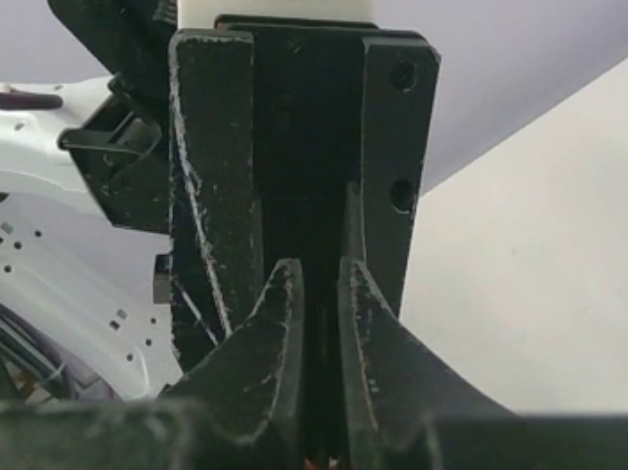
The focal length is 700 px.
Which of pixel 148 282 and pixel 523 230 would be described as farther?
pixel 148 282

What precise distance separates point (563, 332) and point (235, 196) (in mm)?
457

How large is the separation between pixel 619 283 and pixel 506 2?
0.40 meters

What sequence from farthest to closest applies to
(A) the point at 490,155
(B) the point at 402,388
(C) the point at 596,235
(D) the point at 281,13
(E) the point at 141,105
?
(A) the point at 490,155 → (C) the point at 596,235 → (E) the point at 141,105 → (D) the point at 281,13 → (B) the point at 402,388

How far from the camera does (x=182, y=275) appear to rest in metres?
0.20

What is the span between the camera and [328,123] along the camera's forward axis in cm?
19.8

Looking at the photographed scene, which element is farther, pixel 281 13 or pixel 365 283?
pixel 281 13

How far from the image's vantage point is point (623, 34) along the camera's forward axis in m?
0.86

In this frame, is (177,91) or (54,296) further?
(54,296)

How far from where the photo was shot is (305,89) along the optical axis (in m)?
0.19

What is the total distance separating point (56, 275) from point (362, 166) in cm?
38.2

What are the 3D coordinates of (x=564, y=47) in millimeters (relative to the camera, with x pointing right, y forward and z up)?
(316, 853, 236)

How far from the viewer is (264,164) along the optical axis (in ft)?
0.65

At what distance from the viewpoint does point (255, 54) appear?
0.19m

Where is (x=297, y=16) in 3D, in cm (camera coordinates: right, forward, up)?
(-0.5, 20.0, 6.4)

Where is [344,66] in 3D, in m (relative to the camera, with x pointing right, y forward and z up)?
(0.009, 0.193, 0.047)

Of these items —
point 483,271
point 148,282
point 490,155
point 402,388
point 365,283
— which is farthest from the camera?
point 148,282

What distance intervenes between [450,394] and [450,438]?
4.7 centimetres

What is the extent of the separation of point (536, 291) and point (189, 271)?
476mm

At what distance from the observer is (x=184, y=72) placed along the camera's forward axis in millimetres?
177

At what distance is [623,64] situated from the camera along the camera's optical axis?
0.78m

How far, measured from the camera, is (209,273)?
18.2cm

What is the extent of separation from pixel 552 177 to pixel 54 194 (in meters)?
0.51
